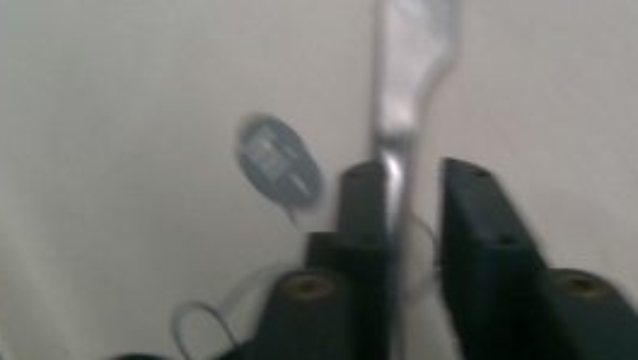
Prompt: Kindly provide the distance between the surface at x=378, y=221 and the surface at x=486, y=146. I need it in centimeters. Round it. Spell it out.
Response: Six centimetres.

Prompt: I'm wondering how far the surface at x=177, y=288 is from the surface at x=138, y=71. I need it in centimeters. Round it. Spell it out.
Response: Seven centimetres.

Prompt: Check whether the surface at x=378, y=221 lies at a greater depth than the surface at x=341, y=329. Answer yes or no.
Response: Yes.

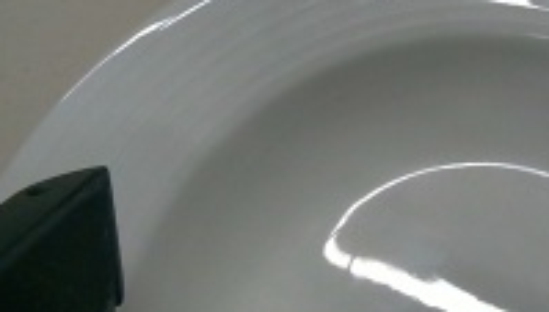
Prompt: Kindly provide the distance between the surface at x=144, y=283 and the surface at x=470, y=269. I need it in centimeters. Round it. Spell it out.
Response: Seven centimetres.

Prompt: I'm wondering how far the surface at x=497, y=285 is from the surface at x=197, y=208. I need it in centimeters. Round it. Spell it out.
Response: Seven centimetres.

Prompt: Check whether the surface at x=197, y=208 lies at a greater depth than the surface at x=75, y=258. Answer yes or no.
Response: Yes.

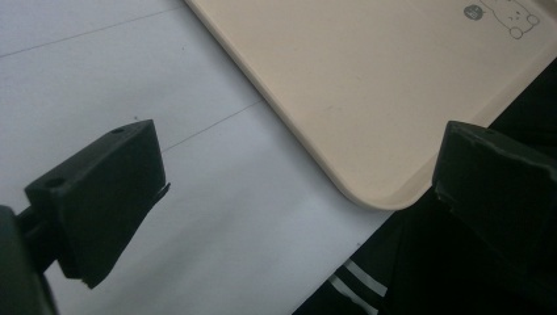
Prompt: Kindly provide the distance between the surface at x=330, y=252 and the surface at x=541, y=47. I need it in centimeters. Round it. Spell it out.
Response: Thirty-four centimetres.

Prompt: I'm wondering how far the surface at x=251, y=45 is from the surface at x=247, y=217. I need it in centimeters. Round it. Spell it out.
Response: Twelve centimetres.

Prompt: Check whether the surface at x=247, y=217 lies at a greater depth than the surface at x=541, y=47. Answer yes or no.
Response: No.

